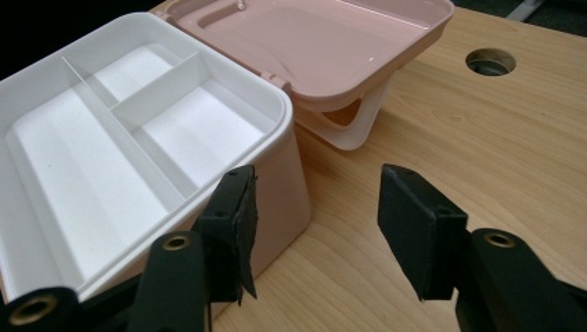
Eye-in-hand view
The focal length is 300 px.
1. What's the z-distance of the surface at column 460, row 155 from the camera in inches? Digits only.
10.9
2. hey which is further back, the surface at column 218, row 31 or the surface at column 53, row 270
surface at column 218, row 31
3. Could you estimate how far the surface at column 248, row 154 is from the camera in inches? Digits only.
5.9
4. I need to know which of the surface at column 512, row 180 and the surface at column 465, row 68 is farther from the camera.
surface at column 465, row 68
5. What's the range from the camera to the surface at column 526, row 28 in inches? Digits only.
14.2
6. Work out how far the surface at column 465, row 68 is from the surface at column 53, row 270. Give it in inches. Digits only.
16.0
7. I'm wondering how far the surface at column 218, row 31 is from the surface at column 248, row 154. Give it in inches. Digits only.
7.4
